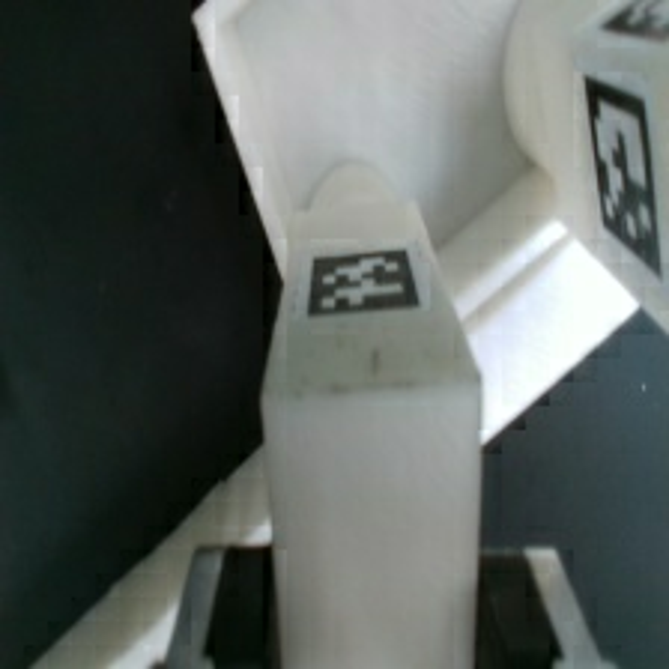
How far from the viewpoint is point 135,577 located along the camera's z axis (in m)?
0.17

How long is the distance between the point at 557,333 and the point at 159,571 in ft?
0.44

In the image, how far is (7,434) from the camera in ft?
0.54

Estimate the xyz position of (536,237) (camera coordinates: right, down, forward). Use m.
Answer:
(0.053, -0.014, 0.128)

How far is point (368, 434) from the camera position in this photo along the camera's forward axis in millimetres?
63

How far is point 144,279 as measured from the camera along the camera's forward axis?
154mm

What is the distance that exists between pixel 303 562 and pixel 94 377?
0.12 metres

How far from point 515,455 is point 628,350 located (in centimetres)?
4.4

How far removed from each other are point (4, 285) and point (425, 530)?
15.1 centimetres

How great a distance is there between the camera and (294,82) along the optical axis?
143 millimetres

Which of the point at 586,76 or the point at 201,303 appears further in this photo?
the point at 201,303

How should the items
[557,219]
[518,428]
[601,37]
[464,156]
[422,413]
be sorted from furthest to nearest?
[518,428], [464,156], [557,219], [601,37], [422,413]

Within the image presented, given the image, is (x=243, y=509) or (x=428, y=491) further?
(x=243, y=509)

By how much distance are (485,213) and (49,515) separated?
164 millimetres

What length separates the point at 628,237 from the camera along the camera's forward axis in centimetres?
9.5

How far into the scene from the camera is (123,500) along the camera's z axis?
6.74 inches

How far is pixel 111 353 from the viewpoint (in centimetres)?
15.9

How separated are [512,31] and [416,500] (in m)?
0.11

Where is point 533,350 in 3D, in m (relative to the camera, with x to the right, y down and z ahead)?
(0.055, 0.003, 0.134)

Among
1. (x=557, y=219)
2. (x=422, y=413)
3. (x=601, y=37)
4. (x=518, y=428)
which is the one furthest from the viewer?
(x=518, y=428)

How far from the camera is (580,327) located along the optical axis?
13.2cm

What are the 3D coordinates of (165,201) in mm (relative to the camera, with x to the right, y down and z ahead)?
(-55, -23, 149)

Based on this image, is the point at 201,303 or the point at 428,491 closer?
the point at 428,491
